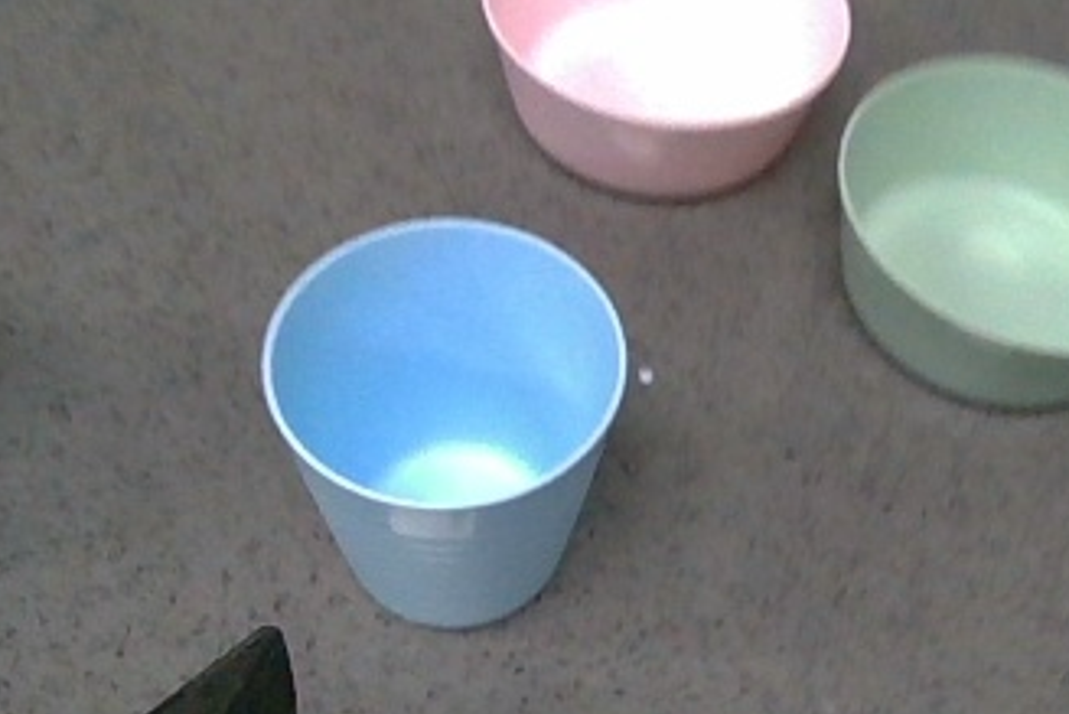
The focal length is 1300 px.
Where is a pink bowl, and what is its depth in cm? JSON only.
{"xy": [666, 17], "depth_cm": 47.5}
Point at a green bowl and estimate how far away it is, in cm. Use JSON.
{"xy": [1034, 229], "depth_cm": 43.7}
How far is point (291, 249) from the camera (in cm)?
39.5
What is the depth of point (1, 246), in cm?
38.2
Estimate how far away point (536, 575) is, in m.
0.31
